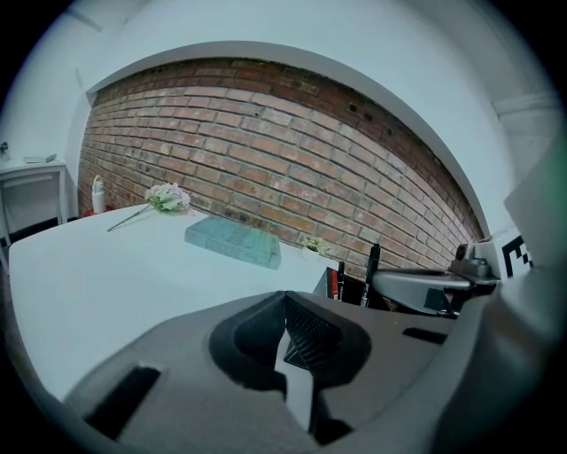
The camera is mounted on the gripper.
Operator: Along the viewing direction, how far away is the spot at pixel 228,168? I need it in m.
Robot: 0.473
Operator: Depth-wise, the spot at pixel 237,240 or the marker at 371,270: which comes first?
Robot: marker at 371,270
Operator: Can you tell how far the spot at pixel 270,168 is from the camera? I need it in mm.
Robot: 473
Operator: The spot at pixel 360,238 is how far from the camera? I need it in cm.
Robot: 54.2
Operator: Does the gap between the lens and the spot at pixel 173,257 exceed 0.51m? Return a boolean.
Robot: False
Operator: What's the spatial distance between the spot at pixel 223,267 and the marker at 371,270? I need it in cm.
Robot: 27.7
